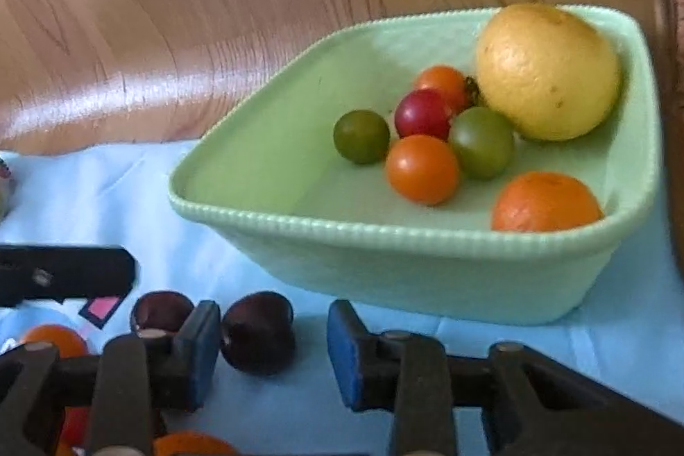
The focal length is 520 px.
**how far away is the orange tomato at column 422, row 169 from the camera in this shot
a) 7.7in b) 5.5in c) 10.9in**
a)

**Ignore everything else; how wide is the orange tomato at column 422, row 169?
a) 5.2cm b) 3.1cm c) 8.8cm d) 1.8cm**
b)

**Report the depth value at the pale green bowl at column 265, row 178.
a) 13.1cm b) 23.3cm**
b)

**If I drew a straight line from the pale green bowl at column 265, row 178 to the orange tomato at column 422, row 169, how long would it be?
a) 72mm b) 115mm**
a)

